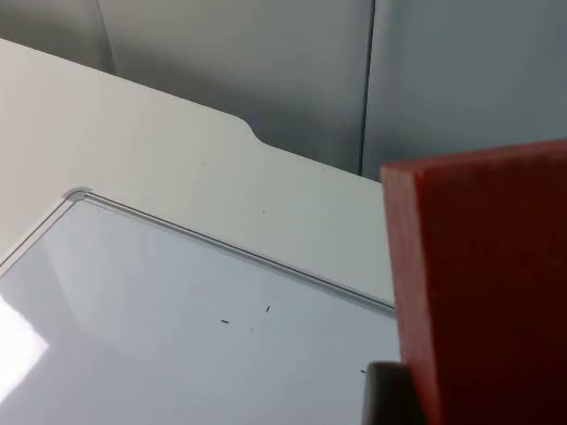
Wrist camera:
1. I want to know how far point (298,313) is from the camera. Roughly is fine. Answer in a sentence.
I'd estimate 63 cm.
2. Along the viewing direction, how far away is the red cube located at (523,301)? Roughly is fine. Answer in a sentence.
The red cube located at (523,301) sits about 9 cm away.
3. What's the camera depth reading for point (390,348)? Roughly is fine. Tell me briefly.
Estimated at 60 cm.
4. What's the range from the camera to point (55,286)? Roughly is fine. Answer in a sentence.
Its depth is about 65 cm.
5. Between point (166,291) and the red cube located at (523,301), how far is it? Roughly is fine. Tell me briefly.
Around 58 cm, point to point.
